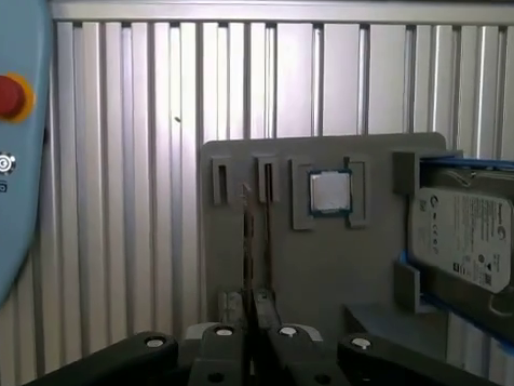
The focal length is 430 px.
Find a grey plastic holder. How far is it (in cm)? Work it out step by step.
Location: (334, 263)
Edge pixels: (323, 138), (330, 337)
Size in the image = sqrt((330 - 323)**2 + (337 - 138)**2) = 199 px
True size ~ 17.0 cm
Depth = focal length * true size / size in the image = 430 * 17.0 / 199 = 36.7 cm
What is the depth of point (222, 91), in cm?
35.6
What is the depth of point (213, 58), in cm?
35.4
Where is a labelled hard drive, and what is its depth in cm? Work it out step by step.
Location: (482, 233)
Edge pixels: (482, 328), (485, 162)
Size in the image = sqrt((485 - 482)**2 + (328 - 162)**2) = 166 px
True size ~ 10.4 cm
Depth = focal length * true size / size in the image = 430 * 10.4 / 166 = 26.9 cm
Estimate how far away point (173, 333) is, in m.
0.36
